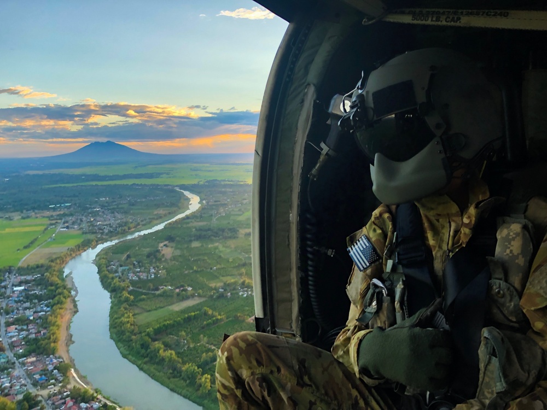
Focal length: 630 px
Question: I need the width of the glove. (Unit: metres) Number only.
Answer: 0.13

Question: Ignore everything else; how wide is the flight helmet in metres? Number only.
Answer: 0.27

Question: I'm wondering how far the flight helmet at (424,121) is from the camouflage sleeve at (359,292). (Unit: metres) Number only.
Answer: 0.40

Question: Please tell me the depth of the camouflage sleeve at (359,292) as seen from the camera. (Unit: metres) Number only.
Answer: 1.38

